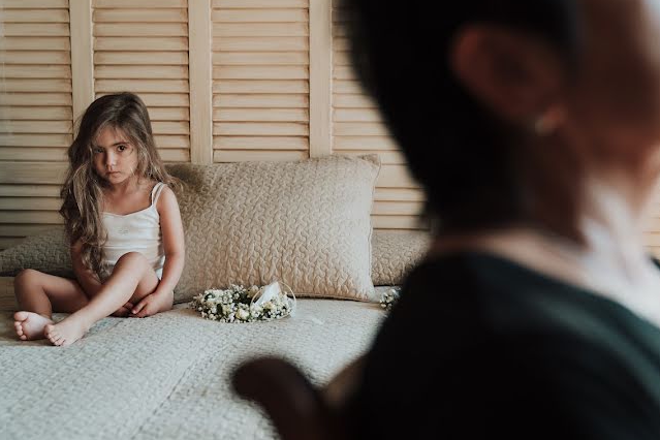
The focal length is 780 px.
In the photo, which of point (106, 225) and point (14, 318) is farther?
point (106, 225)

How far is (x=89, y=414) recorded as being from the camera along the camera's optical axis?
136 cm

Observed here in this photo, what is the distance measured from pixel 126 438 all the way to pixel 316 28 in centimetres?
194

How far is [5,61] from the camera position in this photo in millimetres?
3000

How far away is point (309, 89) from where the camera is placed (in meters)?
2.91

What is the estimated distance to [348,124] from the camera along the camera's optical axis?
2.91m

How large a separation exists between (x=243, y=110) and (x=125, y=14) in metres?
0.57

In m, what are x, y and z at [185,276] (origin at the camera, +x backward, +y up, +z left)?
(-2.49, -0.18, 0.46)

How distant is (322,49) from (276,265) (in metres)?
0.92

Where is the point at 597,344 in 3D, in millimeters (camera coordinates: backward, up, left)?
(-391, -63, -136)

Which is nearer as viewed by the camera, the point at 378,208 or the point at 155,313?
the point at 155,313

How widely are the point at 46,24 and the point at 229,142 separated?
828 mm

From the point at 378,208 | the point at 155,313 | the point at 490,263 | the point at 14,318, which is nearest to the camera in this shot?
the point at 490,263

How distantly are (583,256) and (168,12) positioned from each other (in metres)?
2.70

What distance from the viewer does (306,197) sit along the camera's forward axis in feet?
8.18

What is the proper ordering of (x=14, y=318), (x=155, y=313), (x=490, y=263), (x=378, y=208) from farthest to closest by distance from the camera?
(x=378, y=208)
(x=155, y=313)
(x=14, y=318)
(x=490, y=263)

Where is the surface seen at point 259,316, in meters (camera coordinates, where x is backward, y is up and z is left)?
(-2.12, -0.26, 0.19)

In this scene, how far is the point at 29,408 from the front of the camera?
1.39m

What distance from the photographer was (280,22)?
2.90 meters

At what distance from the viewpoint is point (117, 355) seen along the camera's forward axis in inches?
67.9

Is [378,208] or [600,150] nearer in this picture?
[600,150]

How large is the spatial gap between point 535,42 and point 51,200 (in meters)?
2.89

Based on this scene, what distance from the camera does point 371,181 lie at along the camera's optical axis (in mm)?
2679
